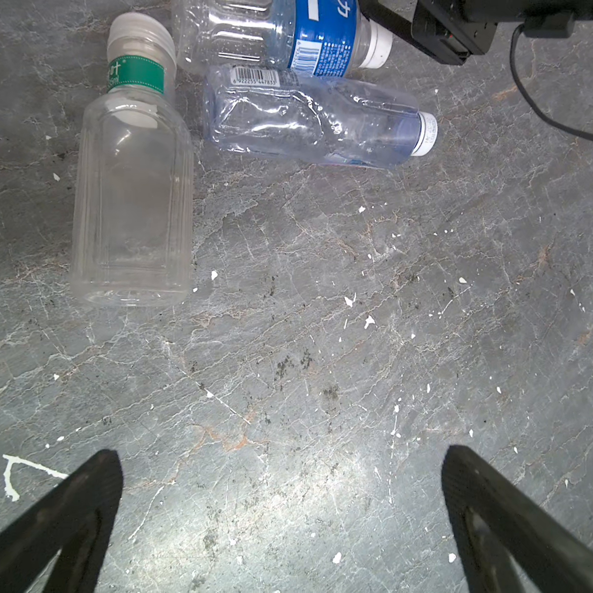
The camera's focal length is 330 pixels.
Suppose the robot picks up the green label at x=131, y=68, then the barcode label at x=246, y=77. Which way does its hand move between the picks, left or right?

right

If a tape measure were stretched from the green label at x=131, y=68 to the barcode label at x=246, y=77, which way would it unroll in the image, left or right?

right

